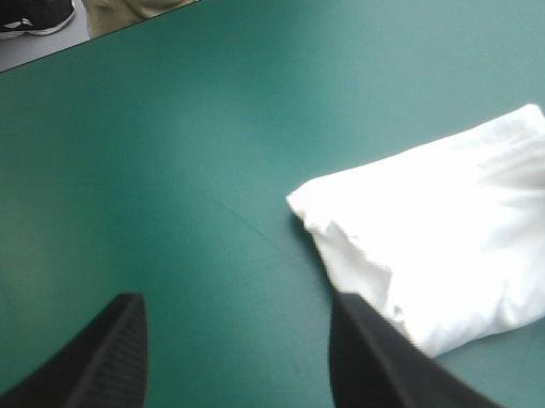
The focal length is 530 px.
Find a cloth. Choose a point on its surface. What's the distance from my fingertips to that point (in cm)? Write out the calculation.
Where the fingertips would meet: at (243, 330), depth: about 12.0 cm
Cloth: at (452, 233), depth: about 42.7 cm
Forward = object depth - fingertip depth = 42.7 - 12.0 = 30.7 cm
Right of the fingertips: about 17.2 cm
Down from the fingertips: about 0.2 cm
Straight-line distance = sqrt(forward^2 + right^2 + down^2) = sqrt(30.7^2 + 17.2^2 + 0.2^2) = 35.2 cm
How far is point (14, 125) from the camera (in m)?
0.551
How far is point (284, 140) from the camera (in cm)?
50.2
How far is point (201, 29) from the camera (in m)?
0.574
